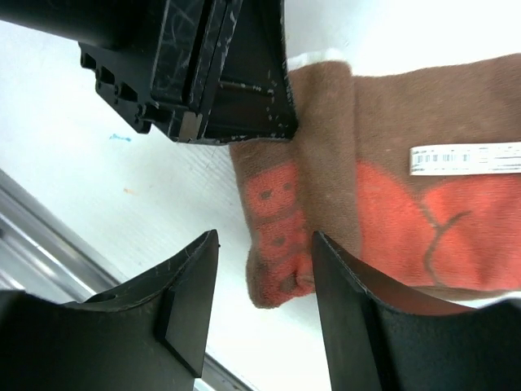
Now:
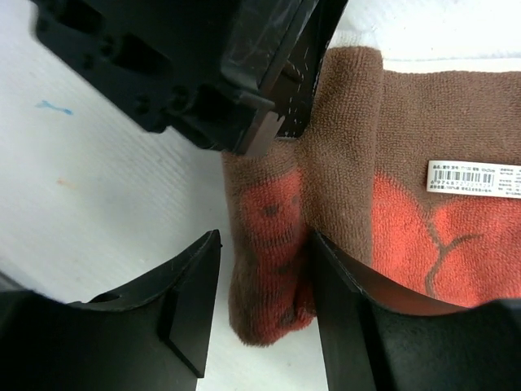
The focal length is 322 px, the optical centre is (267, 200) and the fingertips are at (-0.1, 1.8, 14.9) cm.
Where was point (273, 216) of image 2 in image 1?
[267, 199]
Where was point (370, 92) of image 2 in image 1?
[340, 95]
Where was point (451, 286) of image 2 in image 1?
[450, 263]
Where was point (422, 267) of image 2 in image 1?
[420, 246]
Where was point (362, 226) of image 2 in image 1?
[344, 205]
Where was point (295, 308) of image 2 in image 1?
[294, 277]
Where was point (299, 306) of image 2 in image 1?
[298, 275]
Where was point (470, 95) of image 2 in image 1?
[443, 87]
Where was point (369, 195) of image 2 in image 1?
[350, 179]
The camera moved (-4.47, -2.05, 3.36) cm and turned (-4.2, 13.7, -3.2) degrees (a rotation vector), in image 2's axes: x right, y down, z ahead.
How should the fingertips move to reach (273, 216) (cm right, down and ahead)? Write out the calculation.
In image 1: (267, 199)
Lens distortion: small
With the camera's turn undone = (267, 199) rotated by (4.2, -13.7, 3.2) degrees = (189, 173)
Shift in x = 189 − 273 = -84 px
Pixels from centre = 189 − 267 = -78 px
Depth = (focal length × move right − pixels from centre × move ahead) ÷ shift = (322 × (-4.47) − (-78) × 3.36) ÷ (-84) = (-1439.34 − (-262.08)) ÷ (-84) = -1177.26 ÷ (-84) = 14.0 cm
Right of the camera = (x − centre x) × depth ÷ focal length = (273 − 267) × 14.0 ÷ 322 = 0.3 cm
Down from the camera = (y − centre y) × depth ÷ focal length = (216 − 200) × 14.0 ÷ 322 = 0.7 cm
From the fingertips = (right, down, depth) − fingertips = (0.3, 0.7, 14.0) − (-0.1, 1.8, 14.9) = (0.4, -1.1, -0.9) cm
Would the fingertips close on that exact spot? maybe
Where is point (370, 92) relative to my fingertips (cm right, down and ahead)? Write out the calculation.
In image 1: (340, 95)
Lens distortion: small
With the camera's turn undone = (340, 95) rotated by (4.2, -13.7, 3.2) degrees = (269, 74)
Shift in x = 269 − 370 = -101 px
Pixels from centre = 269 − 267 = 2 px
Depth = (focal length × move right − pixels from centre × move ahead) ÷ shift = (322 × (-4.47) − 2 × 3.36) ÷ (-101) = (-1439.34 − 6.72) ÷ (-101) = -1446.06 ÷ (-101) = 14.3 cm
Right of the camera = (x − centre x) × depth ÷ focal length = (370 − 267) × 14.3 ÷ 322 = 4.6 cm
Down from the camera = (y − centre y) × depth ÷ focal length = (92 − 200) × 14.3 ÷ 322 = -4.8 cm
From the fingertips = (right, down, depth) − fingertips = (4.6, -4.8, 14.3) − (-0.1, 1.8, 14.9) = (4.7, -6.6, -0.6) cm
Would the fingertips close on that exact spot? no
